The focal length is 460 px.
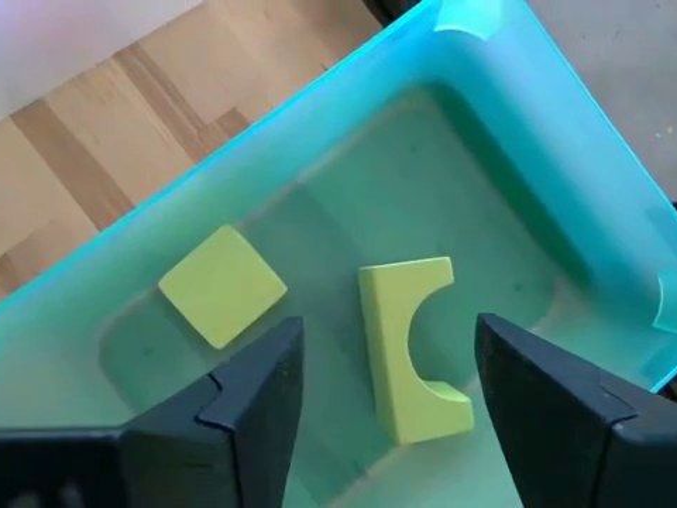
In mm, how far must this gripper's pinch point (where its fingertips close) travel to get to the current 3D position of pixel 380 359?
56

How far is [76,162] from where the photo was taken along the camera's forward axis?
0.179 meters

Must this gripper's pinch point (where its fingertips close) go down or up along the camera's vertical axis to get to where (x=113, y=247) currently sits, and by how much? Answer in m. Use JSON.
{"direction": "up", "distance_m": 0.021}

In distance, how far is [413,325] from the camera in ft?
0.618

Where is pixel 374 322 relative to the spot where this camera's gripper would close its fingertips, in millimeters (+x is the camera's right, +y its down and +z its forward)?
(-1, 5, 53)

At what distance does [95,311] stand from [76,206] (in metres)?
0.044

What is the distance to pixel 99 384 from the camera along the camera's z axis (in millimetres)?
175

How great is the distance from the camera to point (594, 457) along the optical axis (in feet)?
0.199

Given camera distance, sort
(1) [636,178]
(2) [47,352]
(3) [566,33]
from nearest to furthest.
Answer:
(1) [636,178]
(2) [47,352]
(3) [566,33]

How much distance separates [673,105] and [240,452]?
58.62 inches

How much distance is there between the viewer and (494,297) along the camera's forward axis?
192 millimetres

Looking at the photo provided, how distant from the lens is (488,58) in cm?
15.1

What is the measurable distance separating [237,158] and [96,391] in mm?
112

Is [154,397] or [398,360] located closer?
[398,360]

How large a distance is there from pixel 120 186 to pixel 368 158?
0.326ft

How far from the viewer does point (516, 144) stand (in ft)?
0.557

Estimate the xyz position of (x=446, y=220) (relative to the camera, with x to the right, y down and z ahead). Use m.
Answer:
(0.046, -0.014, 0.191)

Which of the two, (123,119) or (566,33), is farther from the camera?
(566,33)

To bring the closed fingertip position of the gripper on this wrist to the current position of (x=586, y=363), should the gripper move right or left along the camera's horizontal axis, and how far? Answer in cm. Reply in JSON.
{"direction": "right", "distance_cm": 2.9}

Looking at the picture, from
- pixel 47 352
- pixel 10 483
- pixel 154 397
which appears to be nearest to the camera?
pixel 10 483

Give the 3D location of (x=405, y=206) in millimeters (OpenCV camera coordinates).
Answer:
(28, -20, 190)

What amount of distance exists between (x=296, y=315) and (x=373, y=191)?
6.0 cm

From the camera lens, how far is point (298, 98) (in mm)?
119

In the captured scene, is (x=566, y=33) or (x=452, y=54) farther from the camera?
(x=566, y=33)

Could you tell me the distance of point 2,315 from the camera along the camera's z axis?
11.1cm

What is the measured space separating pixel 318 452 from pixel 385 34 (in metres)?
0.153

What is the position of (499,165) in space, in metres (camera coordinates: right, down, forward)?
(0.067, -0.036, 0.186)
